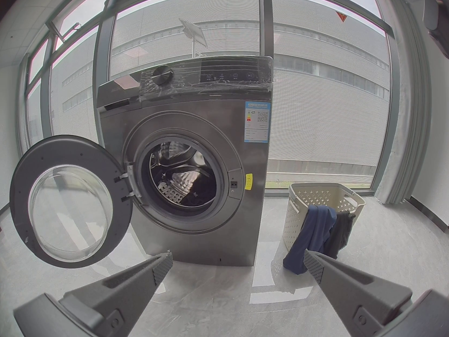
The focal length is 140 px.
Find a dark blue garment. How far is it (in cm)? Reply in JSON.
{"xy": [320, 217], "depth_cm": 48.2}
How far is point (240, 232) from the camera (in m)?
0.520
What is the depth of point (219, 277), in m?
0.588
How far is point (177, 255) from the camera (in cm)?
61.4
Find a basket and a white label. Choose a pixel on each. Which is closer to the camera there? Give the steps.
Basket: at (331, 194), depth ~ 75.3 cm
White label: at (256, 111), depth ~ 33.8 cm
Compare the depths: 33.8 < 75.3
Closer: white label
